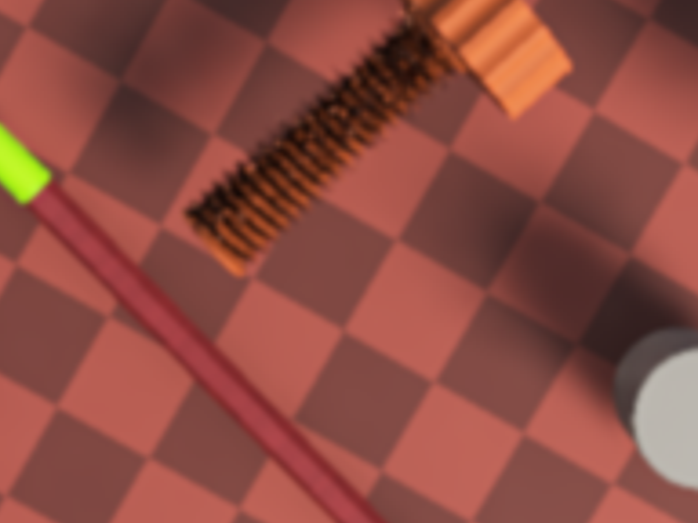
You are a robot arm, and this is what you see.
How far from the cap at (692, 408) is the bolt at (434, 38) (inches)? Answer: 3.0 in
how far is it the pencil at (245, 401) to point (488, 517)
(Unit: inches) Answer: 2.0 in
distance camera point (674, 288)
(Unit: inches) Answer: 15.2 in
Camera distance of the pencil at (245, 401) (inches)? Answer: 15.0 in
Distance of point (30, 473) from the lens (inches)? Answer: 15.2 in
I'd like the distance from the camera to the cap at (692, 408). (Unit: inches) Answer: 14.2 in
